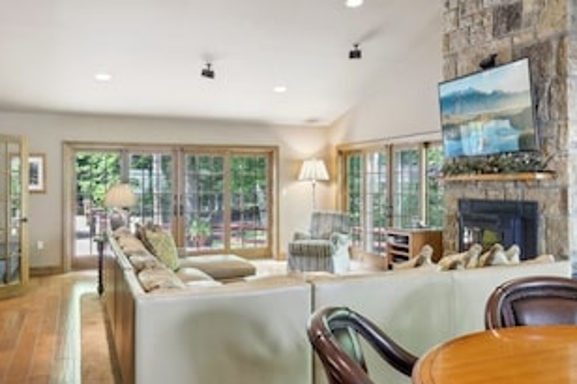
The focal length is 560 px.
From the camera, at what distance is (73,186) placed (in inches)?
340

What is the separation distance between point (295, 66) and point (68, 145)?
3.74 m

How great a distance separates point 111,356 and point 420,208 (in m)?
4.63

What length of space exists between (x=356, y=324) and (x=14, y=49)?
19.5 feet

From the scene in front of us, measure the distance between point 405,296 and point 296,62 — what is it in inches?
182

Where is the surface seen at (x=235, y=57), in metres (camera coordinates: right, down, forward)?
(-0.62, -1.64, 6.84)

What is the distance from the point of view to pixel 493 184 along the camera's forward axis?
5150 mm

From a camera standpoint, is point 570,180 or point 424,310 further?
point 570,180

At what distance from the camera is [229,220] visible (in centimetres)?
943

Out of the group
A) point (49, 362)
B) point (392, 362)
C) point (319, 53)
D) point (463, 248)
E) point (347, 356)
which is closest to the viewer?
point (347, 356)

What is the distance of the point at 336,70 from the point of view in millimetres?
7411

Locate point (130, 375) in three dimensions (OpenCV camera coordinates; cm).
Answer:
(-77, 90, 283)

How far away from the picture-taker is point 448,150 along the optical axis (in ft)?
18.2

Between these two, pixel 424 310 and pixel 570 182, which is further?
pixel 570 182

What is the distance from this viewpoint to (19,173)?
6.83 m

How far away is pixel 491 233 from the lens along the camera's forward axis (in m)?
5.09

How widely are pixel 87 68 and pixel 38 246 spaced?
2914 millimetres

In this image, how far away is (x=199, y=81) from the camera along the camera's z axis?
7521mm

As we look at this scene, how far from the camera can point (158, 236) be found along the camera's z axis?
5320mm

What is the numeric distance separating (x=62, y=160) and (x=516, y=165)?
21.5 ft

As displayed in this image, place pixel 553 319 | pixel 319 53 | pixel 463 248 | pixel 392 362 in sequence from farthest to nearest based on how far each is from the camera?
pixel 319 53 → pixel 463 248 → pixel 553 319 → pixel 392 362

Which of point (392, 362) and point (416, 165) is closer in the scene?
point (392, 362)

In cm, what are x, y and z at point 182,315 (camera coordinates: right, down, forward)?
(-48, 57, 265)
